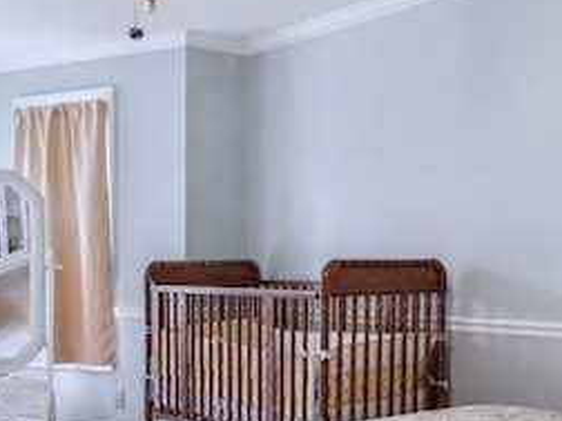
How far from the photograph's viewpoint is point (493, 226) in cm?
338

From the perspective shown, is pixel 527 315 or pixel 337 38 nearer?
pixel 527 315

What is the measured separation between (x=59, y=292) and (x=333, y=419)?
2330mm

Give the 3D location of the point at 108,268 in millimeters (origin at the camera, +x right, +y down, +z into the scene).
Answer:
(-1044, 357, 4656)

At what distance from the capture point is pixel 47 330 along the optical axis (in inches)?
180

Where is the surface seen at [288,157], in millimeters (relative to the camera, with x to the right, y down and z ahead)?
(45, -296, 4420)

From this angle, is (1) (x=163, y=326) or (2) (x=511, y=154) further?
(1) (x=163, y=326)

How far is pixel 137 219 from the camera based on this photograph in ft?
15.1

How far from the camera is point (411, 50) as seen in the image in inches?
149

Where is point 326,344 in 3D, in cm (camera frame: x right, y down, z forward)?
(19, 55, 310)

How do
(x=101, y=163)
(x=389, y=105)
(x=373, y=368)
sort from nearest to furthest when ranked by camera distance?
(x=373, y=368)
(x=389, y=105)
(x=101, y=163)

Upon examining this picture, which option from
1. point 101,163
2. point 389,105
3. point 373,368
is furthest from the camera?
point 101,163

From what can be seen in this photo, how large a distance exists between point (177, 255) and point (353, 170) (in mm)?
1145

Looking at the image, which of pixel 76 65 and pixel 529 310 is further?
pixel 76 65

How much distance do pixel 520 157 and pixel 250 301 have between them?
1341mm

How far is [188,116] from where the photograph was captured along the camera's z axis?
446 centimetres

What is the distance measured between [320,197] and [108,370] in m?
1.67

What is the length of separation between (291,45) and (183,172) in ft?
3.08

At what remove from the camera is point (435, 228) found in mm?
3628

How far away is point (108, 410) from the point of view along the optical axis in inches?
181

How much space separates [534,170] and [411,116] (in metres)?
0.72

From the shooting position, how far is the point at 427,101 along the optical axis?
12.1 feet

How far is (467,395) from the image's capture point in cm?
342
